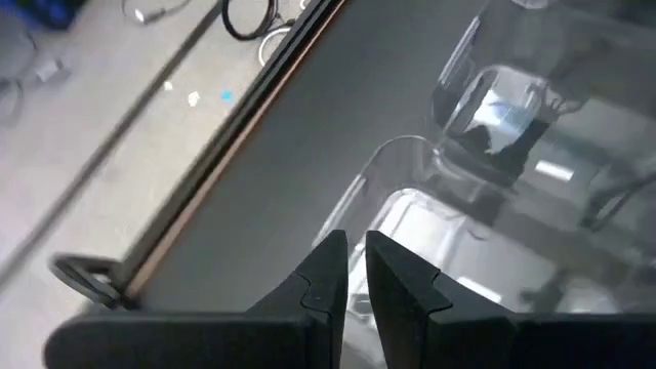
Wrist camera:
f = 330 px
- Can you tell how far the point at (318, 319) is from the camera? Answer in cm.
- 5.2 centimeters
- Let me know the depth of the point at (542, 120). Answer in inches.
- 14.1 inches
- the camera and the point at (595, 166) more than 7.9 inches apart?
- yes
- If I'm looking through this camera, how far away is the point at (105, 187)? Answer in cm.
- 155.2 centimeters
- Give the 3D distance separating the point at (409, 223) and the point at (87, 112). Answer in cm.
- 197.0 centimeters
